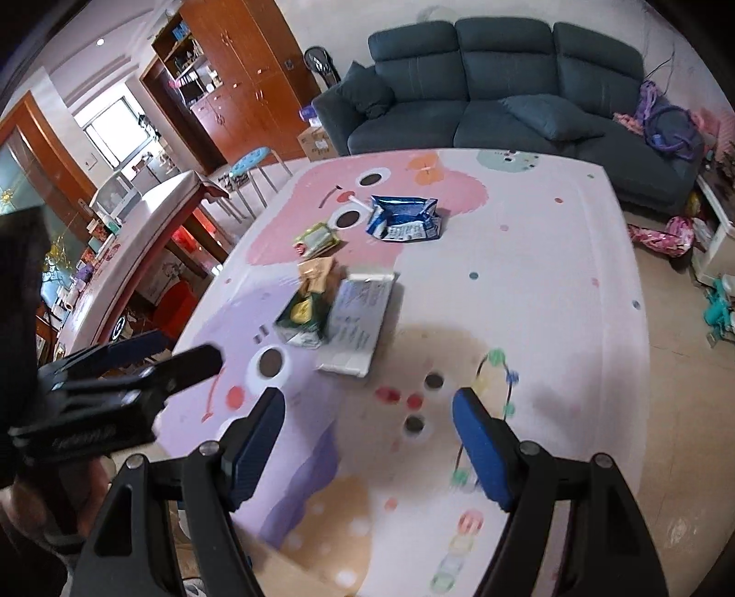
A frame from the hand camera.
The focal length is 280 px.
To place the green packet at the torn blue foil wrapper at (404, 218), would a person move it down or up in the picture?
up
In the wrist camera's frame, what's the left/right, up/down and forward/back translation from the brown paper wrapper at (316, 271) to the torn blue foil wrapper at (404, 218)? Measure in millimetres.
111 millimetres to the right, 79 millimetres up, 35 millimetres forward
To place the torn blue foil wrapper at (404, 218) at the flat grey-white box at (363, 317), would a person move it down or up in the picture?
down
